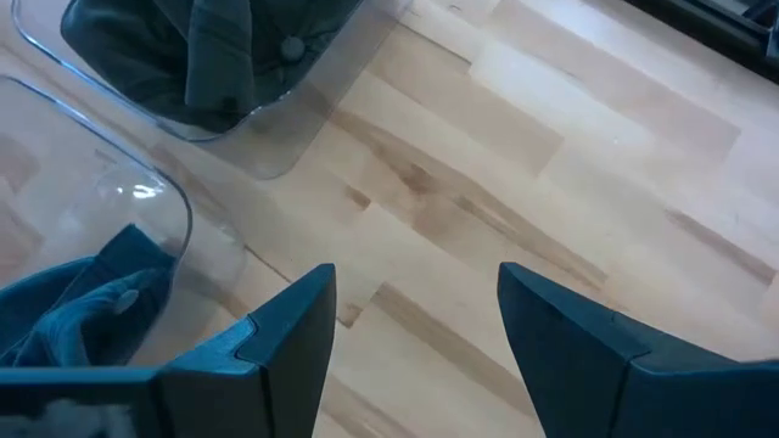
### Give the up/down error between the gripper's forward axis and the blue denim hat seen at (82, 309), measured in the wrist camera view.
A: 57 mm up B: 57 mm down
B: 57 mm down

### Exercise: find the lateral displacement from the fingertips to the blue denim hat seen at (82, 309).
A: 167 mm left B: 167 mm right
A: 167 mm left

